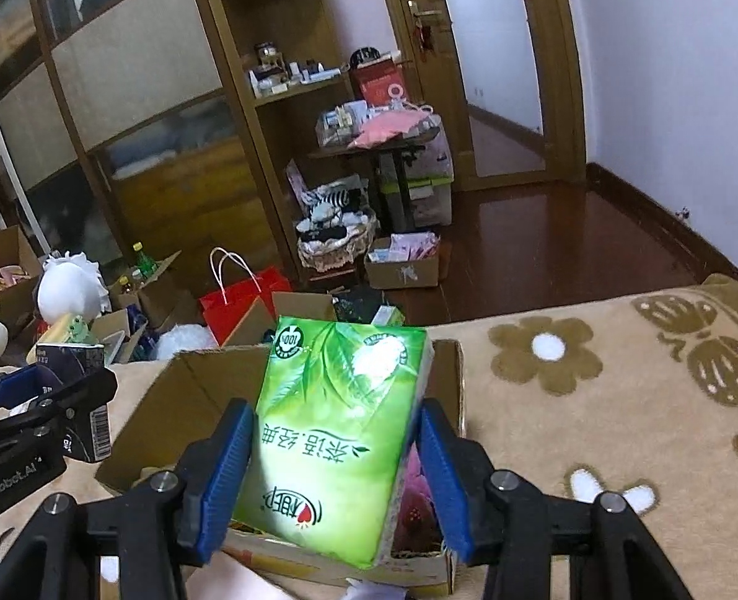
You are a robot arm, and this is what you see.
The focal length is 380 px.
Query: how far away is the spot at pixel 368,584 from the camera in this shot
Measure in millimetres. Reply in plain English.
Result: The depth of the spot at pixel 368,584 is 186 millimetres.
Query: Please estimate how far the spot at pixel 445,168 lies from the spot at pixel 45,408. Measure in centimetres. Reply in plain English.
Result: Taking depth into account, the spot at pixel 445,168 and the spot at pixel 45,408 are 149.1 centimetres apart.
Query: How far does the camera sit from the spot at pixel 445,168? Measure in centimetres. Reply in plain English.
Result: The camera is separated from the spot at pixel 445,168 by 142.4 centimetres.
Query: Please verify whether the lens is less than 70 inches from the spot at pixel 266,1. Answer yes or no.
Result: yes
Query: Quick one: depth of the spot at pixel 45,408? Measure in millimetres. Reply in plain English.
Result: In camera coordinates, the spot at pixel 45,408 has a depth of 116 millimetres.
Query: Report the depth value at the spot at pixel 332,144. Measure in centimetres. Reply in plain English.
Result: The distance from the camera to the spot at pixel 332,144 is 117.3 centimetres.
